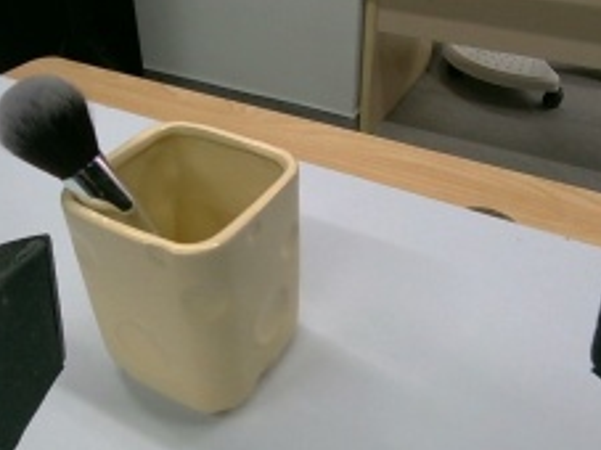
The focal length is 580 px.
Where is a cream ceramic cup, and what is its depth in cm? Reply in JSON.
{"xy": [189, 279], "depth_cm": 21.1}
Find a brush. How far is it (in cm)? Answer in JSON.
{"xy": [41, 115], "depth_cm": 20.6}
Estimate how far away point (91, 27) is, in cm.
159.0
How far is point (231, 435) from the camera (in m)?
0.266
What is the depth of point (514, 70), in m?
1.736
